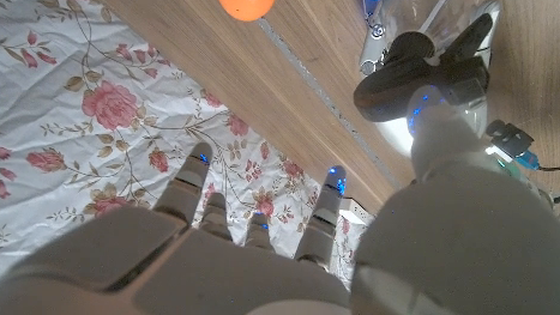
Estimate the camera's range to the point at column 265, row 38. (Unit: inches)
17.6 inches
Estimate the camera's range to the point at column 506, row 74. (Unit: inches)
14.0 inches
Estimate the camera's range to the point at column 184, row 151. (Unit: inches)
22.9 inches
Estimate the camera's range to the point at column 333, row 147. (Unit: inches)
26.2 inches
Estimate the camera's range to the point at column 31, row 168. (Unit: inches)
16.8 inches
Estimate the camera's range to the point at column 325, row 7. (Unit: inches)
14.5 inches
